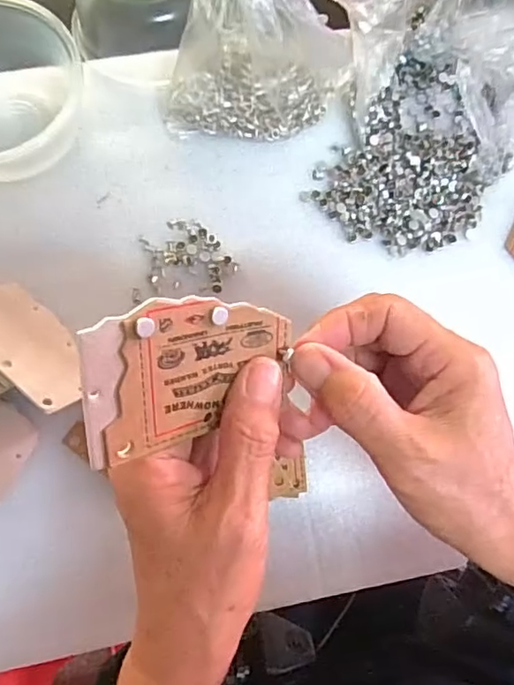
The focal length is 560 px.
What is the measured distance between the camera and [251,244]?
0.37 metres

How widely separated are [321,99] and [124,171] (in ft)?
0.46

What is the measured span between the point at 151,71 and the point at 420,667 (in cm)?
43.4

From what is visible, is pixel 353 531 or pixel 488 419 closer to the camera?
pixel 488 419

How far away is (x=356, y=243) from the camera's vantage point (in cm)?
36.6

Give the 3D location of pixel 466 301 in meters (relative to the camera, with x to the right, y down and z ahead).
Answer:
(0.137, -0.026, 0.359)

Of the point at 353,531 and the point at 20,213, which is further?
the point at 20,213

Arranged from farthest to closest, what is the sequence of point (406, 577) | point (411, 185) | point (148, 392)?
point (411, 185) → point (406, 577) → point (148, 392)

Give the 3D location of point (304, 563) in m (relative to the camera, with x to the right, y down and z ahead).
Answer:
(0.027, 0.127, 0.312)

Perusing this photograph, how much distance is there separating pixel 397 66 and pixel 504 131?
0.09m

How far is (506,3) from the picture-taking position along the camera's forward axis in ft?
1.18

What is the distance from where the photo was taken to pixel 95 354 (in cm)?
18.3

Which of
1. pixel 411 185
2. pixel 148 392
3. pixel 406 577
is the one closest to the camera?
pixel 148 392

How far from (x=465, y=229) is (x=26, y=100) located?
12.01 inches

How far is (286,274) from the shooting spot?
36.2 cm

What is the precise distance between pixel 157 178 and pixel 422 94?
0.634 ft

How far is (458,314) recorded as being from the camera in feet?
1.18

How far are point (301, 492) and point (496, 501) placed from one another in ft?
0.43

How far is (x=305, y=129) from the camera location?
1.277ft

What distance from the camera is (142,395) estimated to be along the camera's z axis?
0.20 meters

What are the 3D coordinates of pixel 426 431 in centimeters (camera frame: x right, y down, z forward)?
(6.6, 3.4, 21.1)

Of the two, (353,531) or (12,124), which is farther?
(12,124)

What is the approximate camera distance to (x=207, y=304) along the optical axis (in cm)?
20.6
